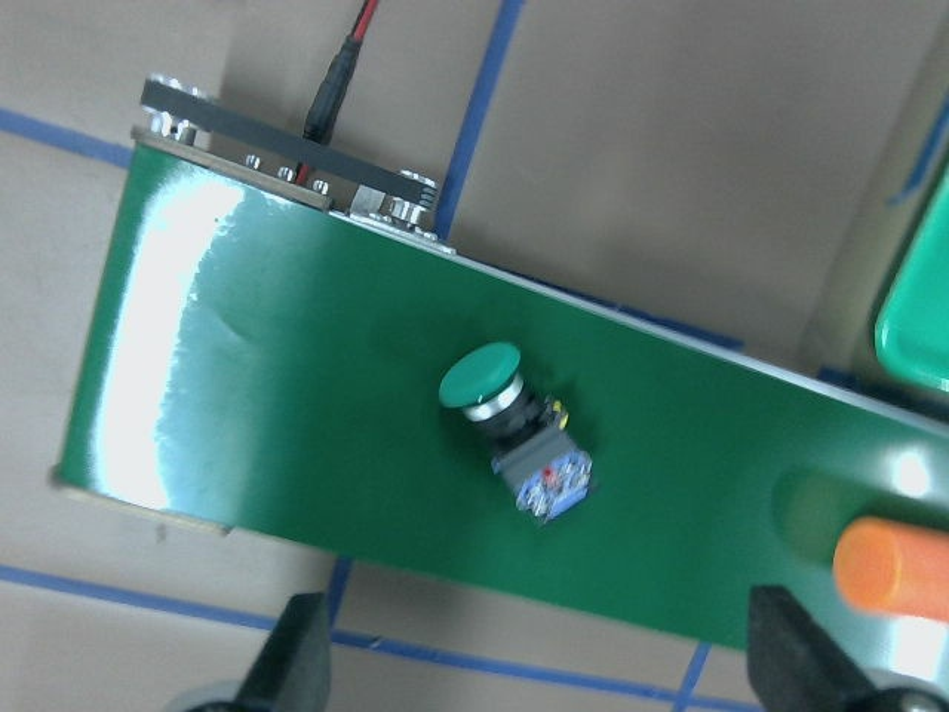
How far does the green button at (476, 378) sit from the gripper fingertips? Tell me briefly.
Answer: Close to 14.6 cm.
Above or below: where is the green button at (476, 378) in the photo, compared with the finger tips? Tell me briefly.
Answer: The green button at (476, 378) appears above the finger tips in the photo.
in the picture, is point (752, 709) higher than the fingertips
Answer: No.
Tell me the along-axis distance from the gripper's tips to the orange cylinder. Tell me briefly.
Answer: 17.2 cm more.
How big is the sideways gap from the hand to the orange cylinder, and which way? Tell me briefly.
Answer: 18.9 cm right.
